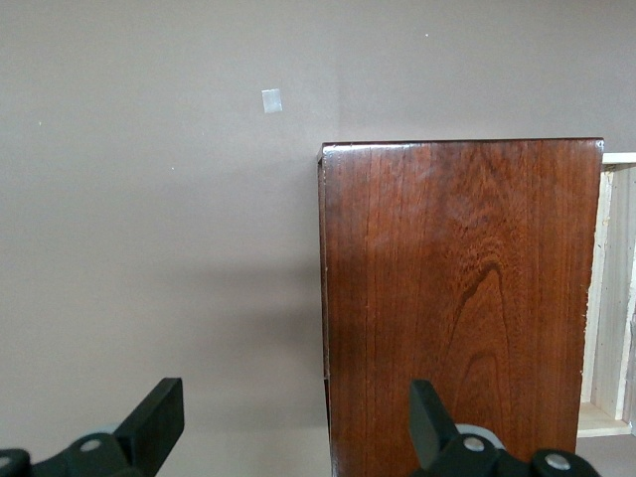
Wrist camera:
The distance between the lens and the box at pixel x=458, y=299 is 14.2 in.
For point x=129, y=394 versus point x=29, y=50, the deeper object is point x=129, y=394.
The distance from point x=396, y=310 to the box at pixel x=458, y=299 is 2.4 in.
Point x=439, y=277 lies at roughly 14.1 in from the camera.
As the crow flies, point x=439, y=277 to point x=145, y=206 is 16.0 in.
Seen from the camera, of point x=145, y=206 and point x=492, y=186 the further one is point x=145, y=206.
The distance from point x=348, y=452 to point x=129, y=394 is 14.8 in.
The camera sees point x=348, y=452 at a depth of 15.1 in.
